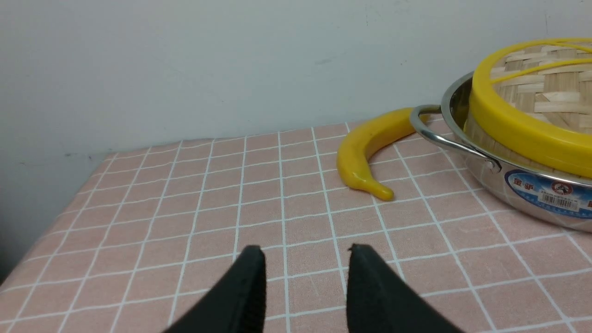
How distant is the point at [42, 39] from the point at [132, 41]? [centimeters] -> 11.1
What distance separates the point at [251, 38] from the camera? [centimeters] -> 52.3
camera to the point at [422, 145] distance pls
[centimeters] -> 49.6
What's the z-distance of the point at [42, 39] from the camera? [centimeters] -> 51.9
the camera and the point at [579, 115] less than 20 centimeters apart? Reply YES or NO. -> NO
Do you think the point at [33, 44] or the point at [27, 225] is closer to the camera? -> point at [33, 44]
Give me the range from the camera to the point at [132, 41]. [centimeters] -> 52.3
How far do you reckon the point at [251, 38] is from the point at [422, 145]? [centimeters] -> 24.7
